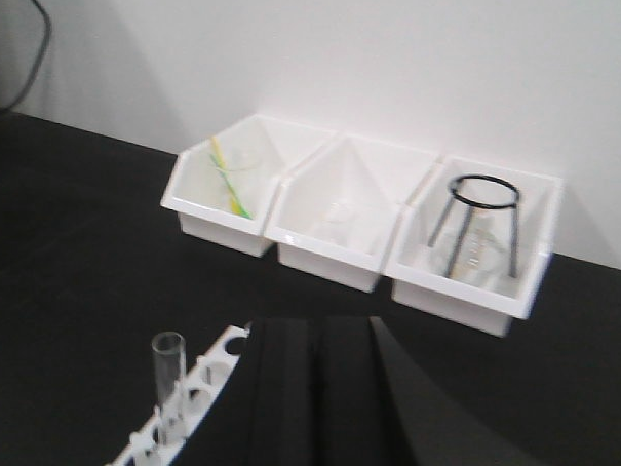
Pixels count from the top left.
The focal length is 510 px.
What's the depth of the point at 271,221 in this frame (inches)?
25.0 inches

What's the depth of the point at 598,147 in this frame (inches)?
25.0 inches

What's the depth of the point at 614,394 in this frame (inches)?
20.4 inches

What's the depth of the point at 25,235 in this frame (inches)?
28.2 inches

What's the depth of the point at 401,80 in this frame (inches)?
27.7 inches

